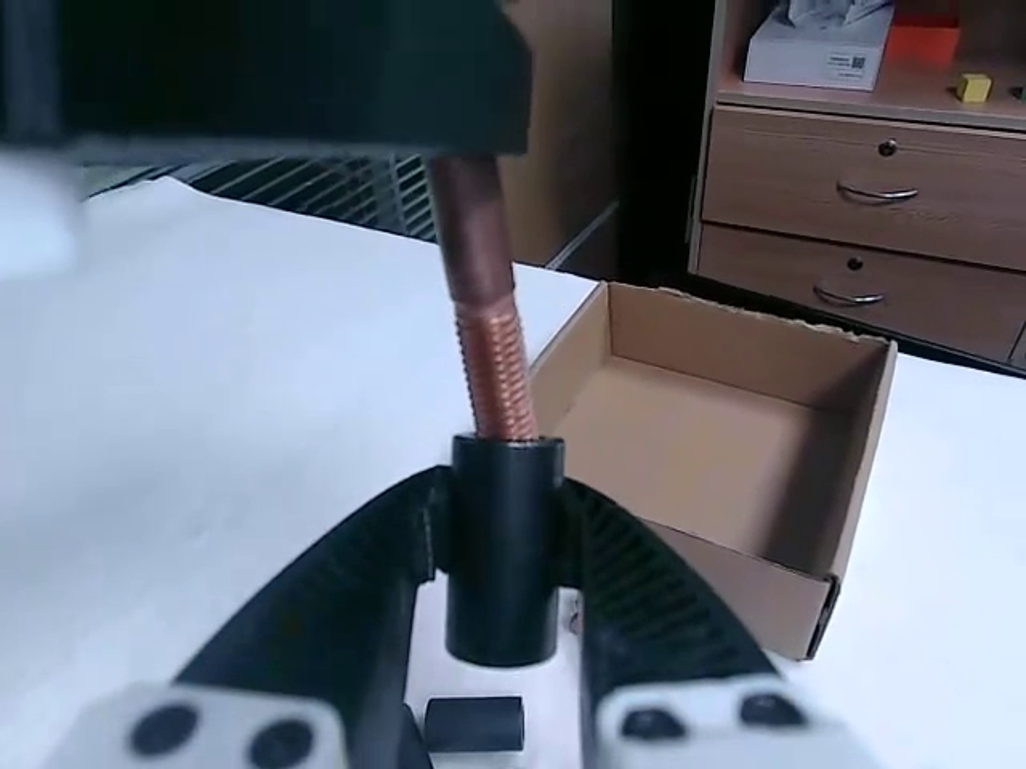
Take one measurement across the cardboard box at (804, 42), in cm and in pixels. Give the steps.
Actual span ≈ 16.2 cm
Endpoints: (752, 39), (884, 48)
Apparent span = sqrt((884 - 752)^2 + (48 - 39)^2) = 132 px
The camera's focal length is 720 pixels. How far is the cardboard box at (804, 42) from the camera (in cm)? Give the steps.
Depth = focal length * actual span / apparent span = 720 * 16.2 / 132 = 88.4 cm
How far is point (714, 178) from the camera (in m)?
1.029
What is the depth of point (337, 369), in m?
0.431
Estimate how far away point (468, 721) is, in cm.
25.5
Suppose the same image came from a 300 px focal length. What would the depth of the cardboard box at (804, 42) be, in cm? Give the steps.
Depth = focal length * actual span / apparent span = 300 * 16.2 / 132 = 36.8 cm
